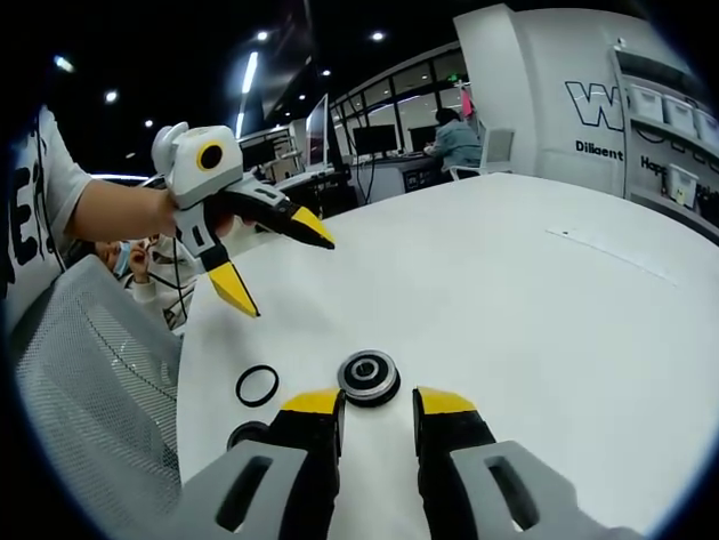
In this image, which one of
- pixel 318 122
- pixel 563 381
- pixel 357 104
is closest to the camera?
pixel 563 381

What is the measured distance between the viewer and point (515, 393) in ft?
0.406

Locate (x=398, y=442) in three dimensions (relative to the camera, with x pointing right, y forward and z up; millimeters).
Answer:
(23, 119, -105)

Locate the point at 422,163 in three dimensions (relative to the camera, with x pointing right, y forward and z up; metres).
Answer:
(0.561, 1.980, 0.960)

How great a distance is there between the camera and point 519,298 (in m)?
0.204

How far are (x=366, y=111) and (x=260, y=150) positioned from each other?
7.447 feet

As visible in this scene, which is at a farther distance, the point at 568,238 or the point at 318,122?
the point at 318,122

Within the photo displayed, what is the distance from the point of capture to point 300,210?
0.216 m

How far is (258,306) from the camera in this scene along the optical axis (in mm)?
298

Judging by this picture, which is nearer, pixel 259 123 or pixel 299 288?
pixel 299 288

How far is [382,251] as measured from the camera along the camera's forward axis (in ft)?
1.192

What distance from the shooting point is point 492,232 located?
1.161 feet

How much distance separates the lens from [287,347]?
0.218 metres

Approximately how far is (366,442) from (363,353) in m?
0.067

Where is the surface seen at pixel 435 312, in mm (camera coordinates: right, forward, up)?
(72, 220, -40)

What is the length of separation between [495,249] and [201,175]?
1.180ft

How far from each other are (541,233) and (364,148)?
249.4 centimetres

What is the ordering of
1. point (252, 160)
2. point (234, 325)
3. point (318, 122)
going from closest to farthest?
point (234, 325) < point (318, 122) < point (252, 160)

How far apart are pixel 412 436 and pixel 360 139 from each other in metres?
2.746

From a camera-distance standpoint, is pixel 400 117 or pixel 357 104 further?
pixel 357 104

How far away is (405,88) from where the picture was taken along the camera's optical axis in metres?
3.097

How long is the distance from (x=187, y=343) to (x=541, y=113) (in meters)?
2.716

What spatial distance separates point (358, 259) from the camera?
357 mm
